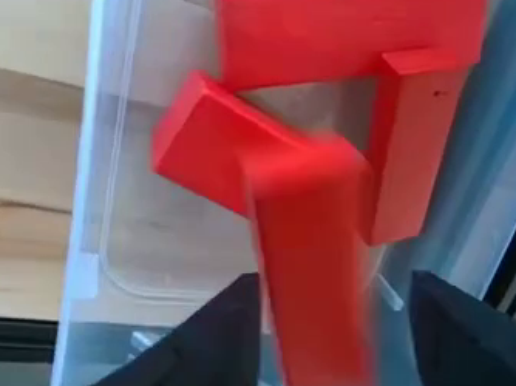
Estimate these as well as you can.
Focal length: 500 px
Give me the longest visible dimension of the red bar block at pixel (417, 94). ~0.072 meters
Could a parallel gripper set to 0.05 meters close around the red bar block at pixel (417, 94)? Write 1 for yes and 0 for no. 1
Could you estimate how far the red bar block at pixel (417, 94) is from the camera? ~0.163 meters
